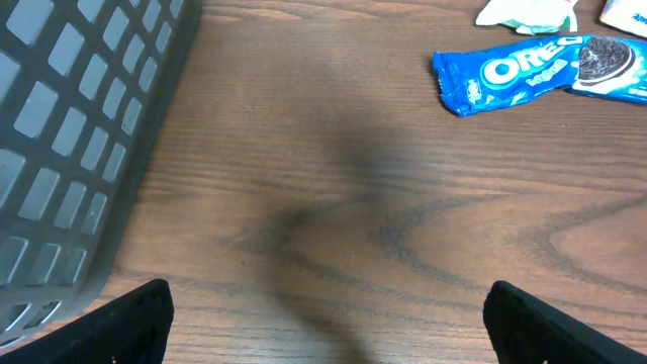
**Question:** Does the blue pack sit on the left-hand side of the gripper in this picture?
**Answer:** no

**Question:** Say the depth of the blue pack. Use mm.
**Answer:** approx. 263 mm

